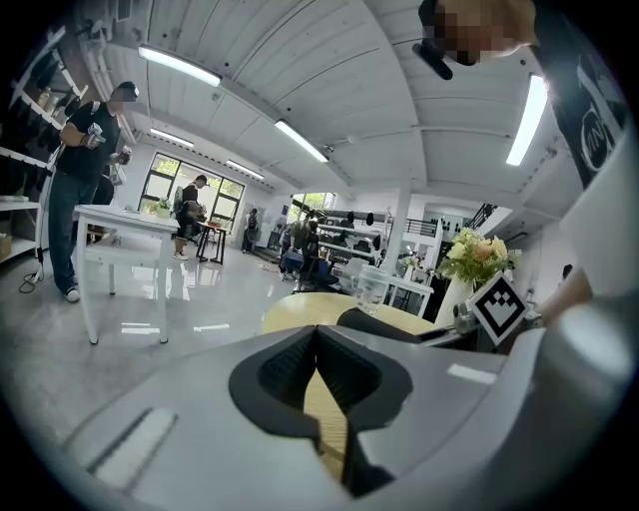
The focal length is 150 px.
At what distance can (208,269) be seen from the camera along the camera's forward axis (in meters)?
2.423

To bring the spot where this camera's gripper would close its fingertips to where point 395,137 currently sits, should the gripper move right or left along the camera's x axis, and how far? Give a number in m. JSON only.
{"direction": "right", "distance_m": 1.297}

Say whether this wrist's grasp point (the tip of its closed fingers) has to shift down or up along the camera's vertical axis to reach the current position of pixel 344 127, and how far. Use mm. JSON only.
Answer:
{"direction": "up", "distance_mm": 2164}

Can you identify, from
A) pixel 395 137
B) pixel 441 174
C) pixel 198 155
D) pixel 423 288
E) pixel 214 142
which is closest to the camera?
pixel 423 288

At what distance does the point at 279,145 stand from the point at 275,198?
8.220ft

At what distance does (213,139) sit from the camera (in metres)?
2.711

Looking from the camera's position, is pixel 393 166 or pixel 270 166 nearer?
pixel 393 166

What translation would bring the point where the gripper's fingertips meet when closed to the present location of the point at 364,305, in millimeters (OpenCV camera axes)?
(151, 119, 351)

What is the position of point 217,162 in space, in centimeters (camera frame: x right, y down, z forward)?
(-330.3, -305.0, 405.6)

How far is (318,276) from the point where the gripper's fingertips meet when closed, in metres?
2.344

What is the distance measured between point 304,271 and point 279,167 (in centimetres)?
347.1

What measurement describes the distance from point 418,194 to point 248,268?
436.6 cm

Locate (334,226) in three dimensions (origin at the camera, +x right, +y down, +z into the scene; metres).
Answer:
(0.439, -0.625, 3.420)

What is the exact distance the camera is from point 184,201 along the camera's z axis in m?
2.170

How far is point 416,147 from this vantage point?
1.739 meters

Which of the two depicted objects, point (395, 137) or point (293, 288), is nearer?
point (395, 137)

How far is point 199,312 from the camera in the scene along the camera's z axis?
1.275 m

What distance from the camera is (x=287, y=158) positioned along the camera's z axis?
3.532 meters

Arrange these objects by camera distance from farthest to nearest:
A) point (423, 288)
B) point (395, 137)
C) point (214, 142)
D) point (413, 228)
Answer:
point (413, 228) → point (214, 142) → point (395, 137) → point (423, 288)

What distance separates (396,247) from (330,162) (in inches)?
97.38

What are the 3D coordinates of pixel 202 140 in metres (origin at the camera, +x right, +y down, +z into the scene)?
(-2.995, -2.982, 2.833)

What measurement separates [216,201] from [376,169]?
4.924 meters

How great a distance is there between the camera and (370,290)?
0.453m

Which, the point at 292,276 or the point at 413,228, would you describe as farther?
the point at 413,228

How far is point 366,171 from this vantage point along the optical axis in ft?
10.684

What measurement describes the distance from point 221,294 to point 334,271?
208.6 centimetres

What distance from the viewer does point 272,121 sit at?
1.978 m
